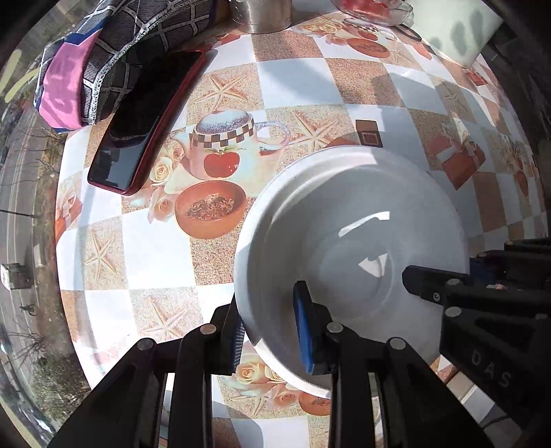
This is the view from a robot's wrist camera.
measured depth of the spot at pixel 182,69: 14.8 cm
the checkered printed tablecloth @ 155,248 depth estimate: 14.7 cm
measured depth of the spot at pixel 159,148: 15.3 cm
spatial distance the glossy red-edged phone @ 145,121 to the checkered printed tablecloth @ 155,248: 11.5 cm
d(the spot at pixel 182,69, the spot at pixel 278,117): 11.8 cm
